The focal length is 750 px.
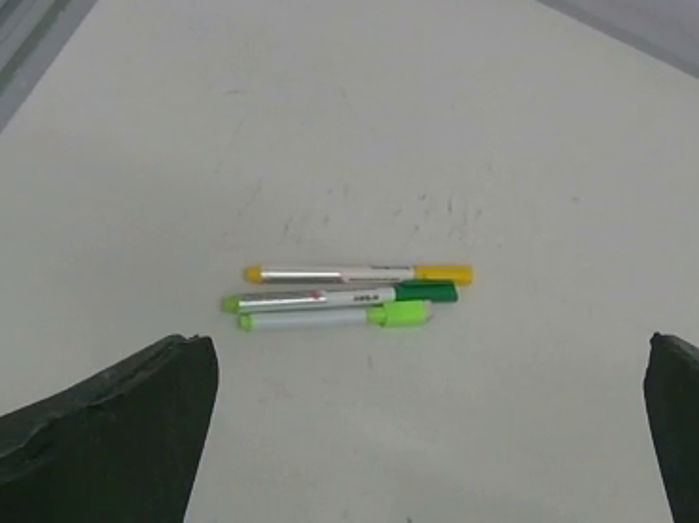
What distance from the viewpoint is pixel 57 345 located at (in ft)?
1.312

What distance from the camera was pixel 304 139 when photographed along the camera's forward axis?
48.9cm

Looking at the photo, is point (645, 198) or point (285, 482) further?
point (645, 198)

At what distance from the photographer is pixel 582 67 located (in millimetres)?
582

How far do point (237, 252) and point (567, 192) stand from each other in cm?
23.9

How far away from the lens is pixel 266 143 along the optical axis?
1.582 feet

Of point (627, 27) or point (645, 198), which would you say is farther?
point (627, 27)

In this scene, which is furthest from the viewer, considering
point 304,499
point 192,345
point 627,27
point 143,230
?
point 627,27

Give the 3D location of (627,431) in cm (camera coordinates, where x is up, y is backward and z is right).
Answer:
(-10.7, -45.2, 17.5)

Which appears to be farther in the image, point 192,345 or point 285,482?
point 285,482

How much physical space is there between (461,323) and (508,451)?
0.083 metres

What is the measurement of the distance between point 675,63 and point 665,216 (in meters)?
0.166

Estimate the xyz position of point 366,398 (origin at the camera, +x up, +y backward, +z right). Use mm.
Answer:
(-78, -424, 10)

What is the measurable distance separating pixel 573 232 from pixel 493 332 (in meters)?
0.105

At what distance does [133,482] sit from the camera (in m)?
0.115

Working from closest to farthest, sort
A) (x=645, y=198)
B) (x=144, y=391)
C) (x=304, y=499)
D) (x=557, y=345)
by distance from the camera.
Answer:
1. (x=144, y=391)
2. (x=304, y=499)
3. (x=557, y=345)
4. (x=645, y=198)

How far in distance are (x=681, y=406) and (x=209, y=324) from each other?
0.329m

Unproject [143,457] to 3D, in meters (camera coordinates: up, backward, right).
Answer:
(-0.030, -0.118, -0.032)

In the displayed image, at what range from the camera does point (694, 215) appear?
1.784ft

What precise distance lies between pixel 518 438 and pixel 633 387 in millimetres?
93

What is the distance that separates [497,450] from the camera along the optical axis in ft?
1.403

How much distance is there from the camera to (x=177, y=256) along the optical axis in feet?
1.428

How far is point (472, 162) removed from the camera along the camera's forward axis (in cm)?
51.4
